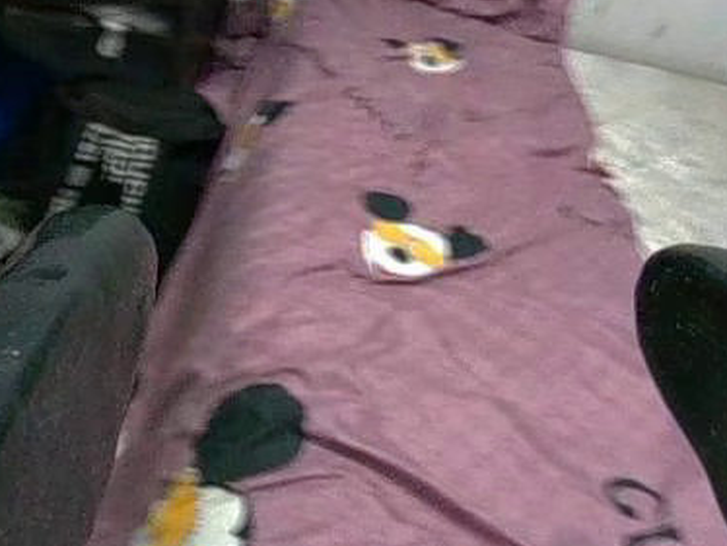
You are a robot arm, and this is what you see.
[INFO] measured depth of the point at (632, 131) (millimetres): 1142
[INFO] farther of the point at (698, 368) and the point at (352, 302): point at (352, 302)
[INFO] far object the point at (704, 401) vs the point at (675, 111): point at (675, 111)
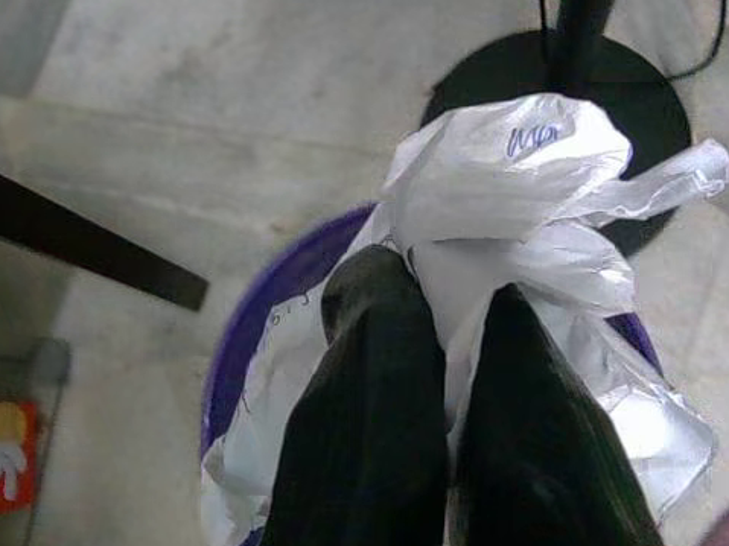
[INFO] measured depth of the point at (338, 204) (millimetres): 705
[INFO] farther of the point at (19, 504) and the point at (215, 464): point at (19, 504)
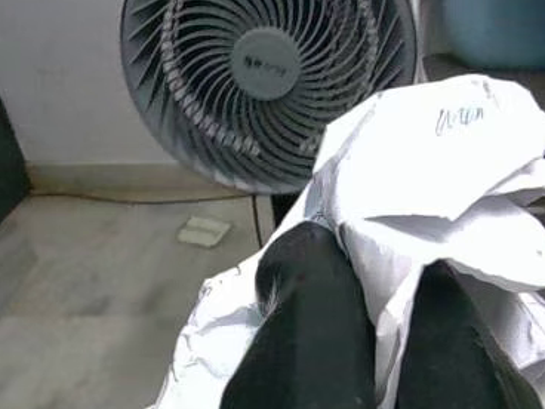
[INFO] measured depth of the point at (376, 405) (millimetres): 59
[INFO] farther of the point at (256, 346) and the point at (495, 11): point at (495, 11)
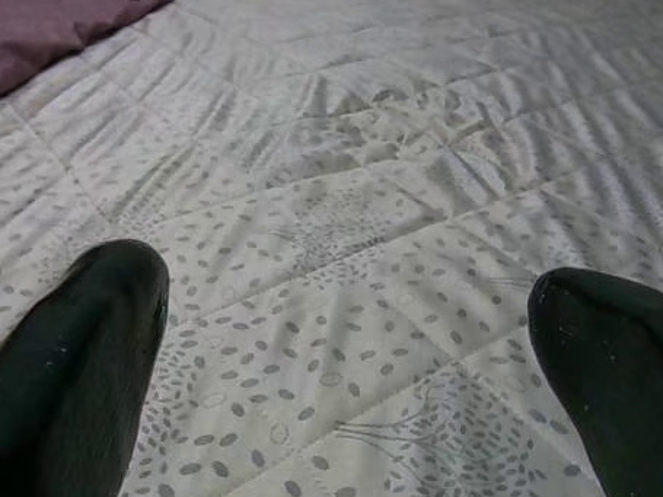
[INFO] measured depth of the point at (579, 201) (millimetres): 447
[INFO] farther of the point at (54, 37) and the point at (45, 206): point at (54, 37)
